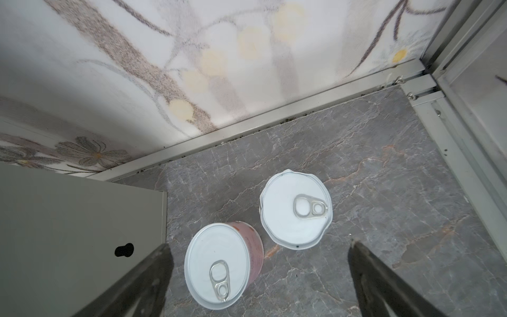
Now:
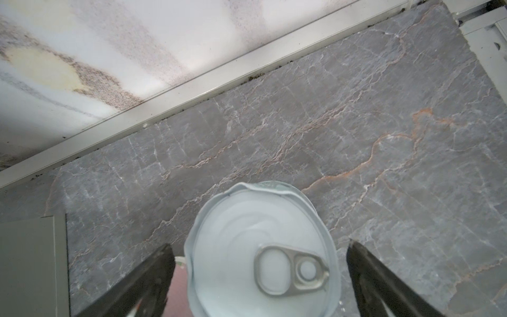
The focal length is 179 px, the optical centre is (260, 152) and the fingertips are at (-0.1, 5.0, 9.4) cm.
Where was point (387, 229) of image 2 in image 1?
[366, 211]
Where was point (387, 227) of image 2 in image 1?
[367, 210]
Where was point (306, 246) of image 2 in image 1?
[318, 197]
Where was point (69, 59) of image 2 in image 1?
[194, 105]
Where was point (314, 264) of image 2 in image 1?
[321, 206]
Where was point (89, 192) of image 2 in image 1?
[184, 180]
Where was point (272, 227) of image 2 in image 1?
[302, 188]
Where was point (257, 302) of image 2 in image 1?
[293, 220]
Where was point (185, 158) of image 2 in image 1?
[246, 163]
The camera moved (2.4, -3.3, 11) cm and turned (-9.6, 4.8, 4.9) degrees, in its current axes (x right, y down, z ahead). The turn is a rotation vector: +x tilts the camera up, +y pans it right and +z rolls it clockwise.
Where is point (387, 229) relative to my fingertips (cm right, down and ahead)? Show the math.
In image 1: (366, 211)
Lens distortion: small
Without the rotation = (366, 211) rotated by (9.6, -4.8, -4.9) degrees = (346, 170)
Disparity in y = 170 - 229 = -59 px
Pixels from centre = 170 - 152 = 18 px
Depth = (focal length · move down - pixels from centre · move ahead) / disparity = (179 · (-3.3) - 18 · 11) / (-59) = (-590.7 - 198) / (-59) = -788.7 / (-59) = 13.4 cm
Right of the camera ≈ 9.5 cm
Down from the camera ≈ 5.5 cm
From the fingertips = (right, down, depth) - fingertips = (9.5, 5.5, 13.4) - (-0.1, 5.0, 9.4) = (9.6, 0.5, 4.0) cm
Is that point where the fingertips would close? no
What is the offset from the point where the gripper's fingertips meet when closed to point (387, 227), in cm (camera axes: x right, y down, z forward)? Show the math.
In image 1: (367, 210)
Lens distortion: small
Without the rotation = (367, 210) rotated by (9.6, -4.8, -4.9) degrees = (347, 169)
Disparity in y = 169 - 227 = -58 px
Pixels from centre = 169 - 152 = 17 px
Depth = (focal length · move down - pixels from centre · move ahead) / disparity = (179 · (-3.3) - 17 · 11) / (-58) = (-590.7 - 187) / (-58) = -777.7 / (-58) = 13.4 cm
Right of the camera ≈ 9.5 cm
Down from the camera ≈ 5.3 cm
From the fingertips = (right, down, depth) - fingertips = (9.5, 5.3, 13.4) - (-0.1, 5.0, 9.4) = (9.6, 0.3, 4.0) cm
Is that point where the fingertips would close? no
